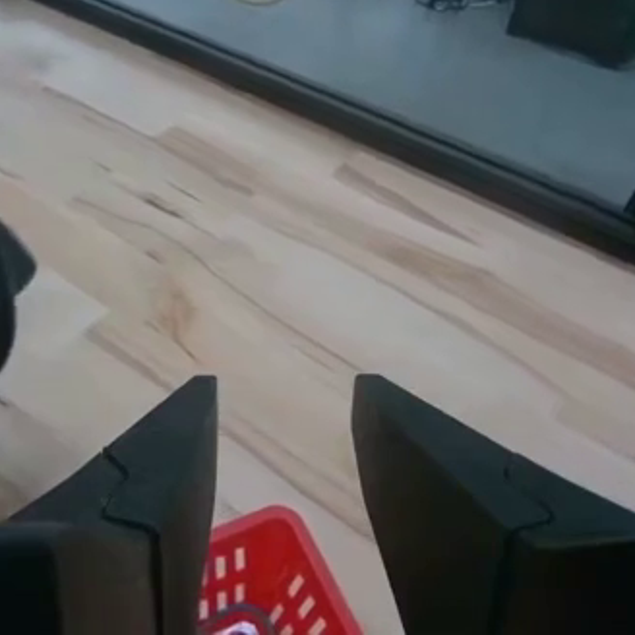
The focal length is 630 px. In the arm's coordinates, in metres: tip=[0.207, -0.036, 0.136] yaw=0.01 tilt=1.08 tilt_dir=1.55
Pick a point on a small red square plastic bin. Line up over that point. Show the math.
Small red square plastic bin: at (270, 585)
Where the gripper would land: (234, 612)
Error right in the picture ≈ 0.013 m
Error up in the picture ≈ 0.008 m
Picture right, in the arm's axes = (cos(yaw), sin(yaw)) = (cos(0.01), sin(0.01)) = (1.000, 0.010)
Picture up, in the arm's axes = (-sin(yaw), cos(yaw)) = (-0.010, 1.000)
Move = error right × picture right + error up × picture up = 0.013 × (1.000, 0.010) + 0.008 × (-0.010, 1.000) = (0.013, 0.008) m
Goal = tip + move = (0.207, -0.036) + (0.013, 0.008) = (0.220, -0.028) m
Distance to move = √(0.013² + 0.008²) = 0.015 m
Lined up to begin with (within 0.02 m)? 0.015 < 0.02, so yes
